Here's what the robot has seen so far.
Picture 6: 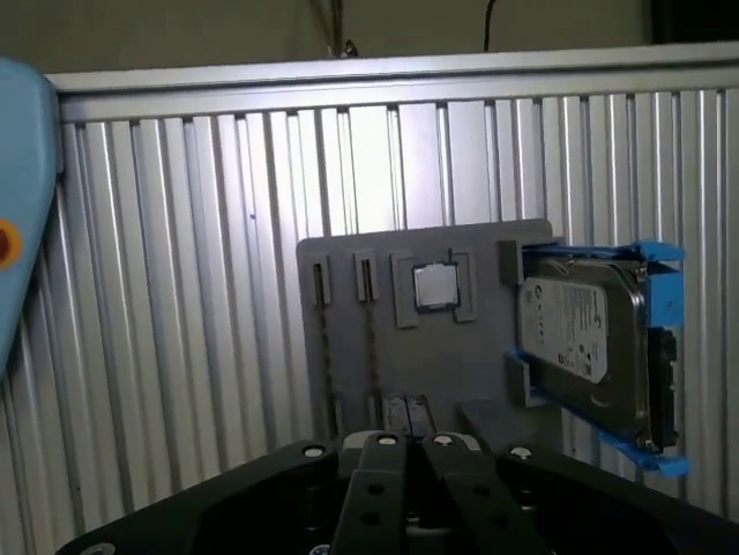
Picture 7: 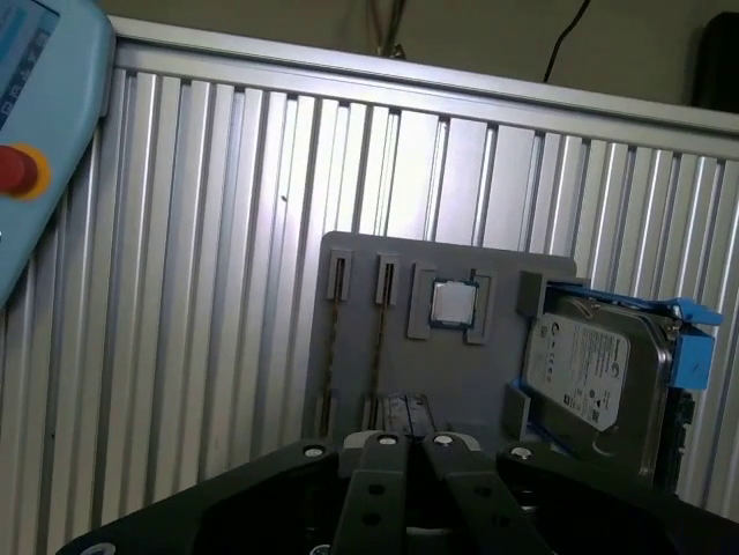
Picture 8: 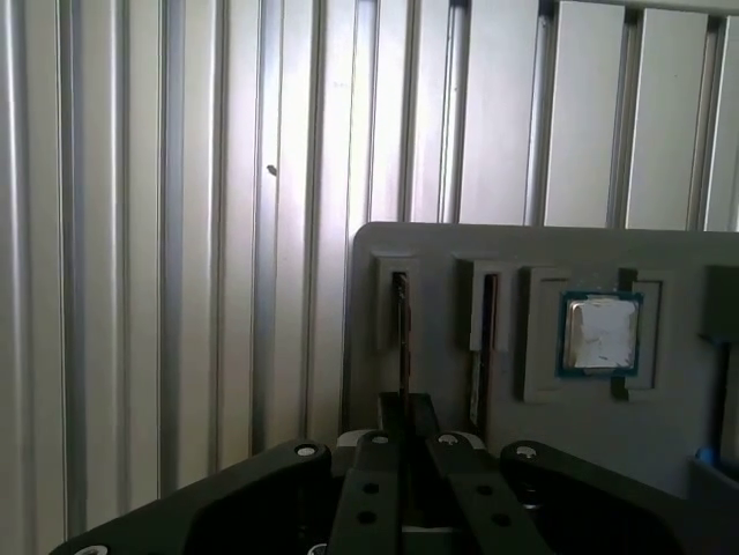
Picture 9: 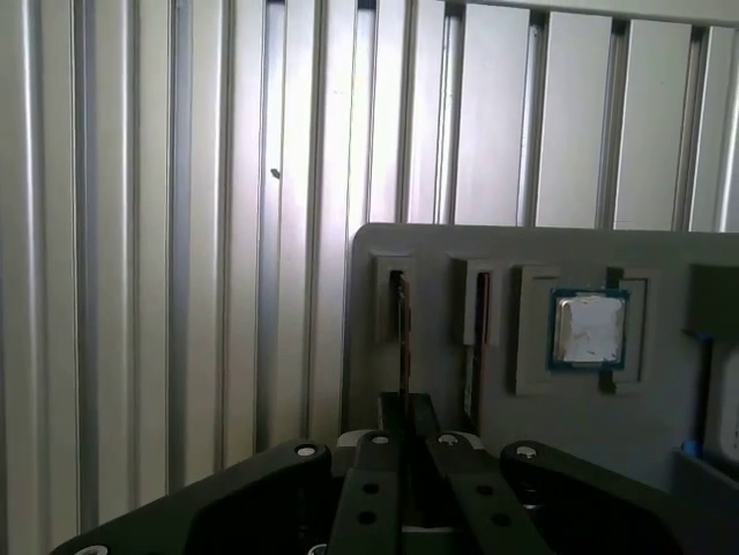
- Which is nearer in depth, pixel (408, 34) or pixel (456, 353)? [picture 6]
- pixel (456, 353)
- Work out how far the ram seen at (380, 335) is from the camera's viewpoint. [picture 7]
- 14.0 in
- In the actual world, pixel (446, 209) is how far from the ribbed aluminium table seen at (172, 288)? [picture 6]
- 8.9 in
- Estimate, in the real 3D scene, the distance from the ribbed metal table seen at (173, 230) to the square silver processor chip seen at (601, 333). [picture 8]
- 7.3 in
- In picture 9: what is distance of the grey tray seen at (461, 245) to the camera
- 8.0 in
